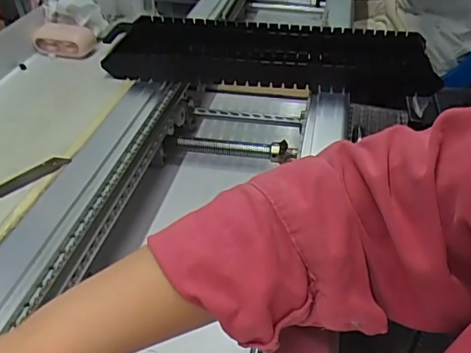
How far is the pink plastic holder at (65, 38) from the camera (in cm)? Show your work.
Endpoints: (32, 36), (97, 44)
Physical span ≈ 8.5 cm
Span in the image = sqrt((97 - 32)^2 + (44 - 36)^2) = 65 px
Focal length ≈ 480 px
Depth = focal length * physical span / span in the image = 480 * 8.5 / 65 = 62.8 cm
